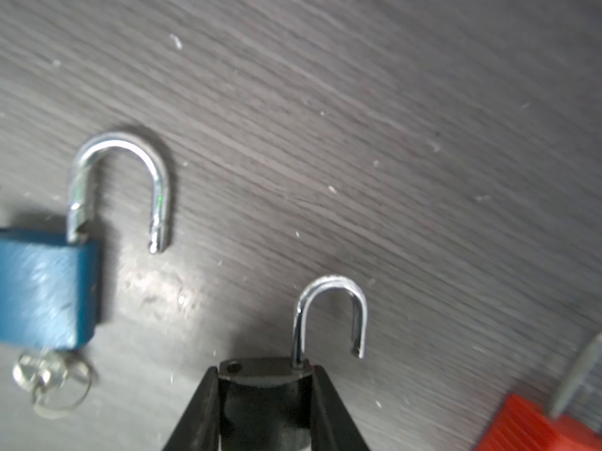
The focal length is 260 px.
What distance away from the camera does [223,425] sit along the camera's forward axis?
0.204 ft

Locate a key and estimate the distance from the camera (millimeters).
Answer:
(49, 378), 86 millimeters

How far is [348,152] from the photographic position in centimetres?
9.5

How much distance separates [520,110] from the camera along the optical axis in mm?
102

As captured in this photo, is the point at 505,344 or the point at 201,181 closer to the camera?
the point at 201,181

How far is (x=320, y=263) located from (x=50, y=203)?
100mm

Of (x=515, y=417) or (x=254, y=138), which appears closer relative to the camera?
(x=254, y=138)

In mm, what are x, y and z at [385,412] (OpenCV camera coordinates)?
(35, 74, 115)

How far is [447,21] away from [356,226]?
2.66 inches

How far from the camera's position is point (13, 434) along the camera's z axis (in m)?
0.093

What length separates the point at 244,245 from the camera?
0.311 feet

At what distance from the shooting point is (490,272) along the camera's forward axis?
11.0 cm

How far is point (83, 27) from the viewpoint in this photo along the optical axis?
76mm

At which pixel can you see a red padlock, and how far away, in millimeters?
(539, 430), 108 millimeters

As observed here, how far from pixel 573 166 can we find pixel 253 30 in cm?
12.0

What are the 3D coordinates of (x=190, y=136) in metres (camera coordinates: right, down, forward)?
(-0.038, -0.029, 0.086)

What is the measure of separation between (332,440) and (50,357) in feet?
0.335

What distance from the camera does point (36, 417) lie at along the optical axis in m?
0.093

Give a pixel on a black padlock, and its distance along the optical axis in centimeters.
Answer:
(264, 398), 8.0 centimeters

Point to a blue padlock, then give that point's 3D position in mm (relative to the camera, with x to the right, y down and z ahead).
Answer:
(33,286), at (-86, 18, 73)
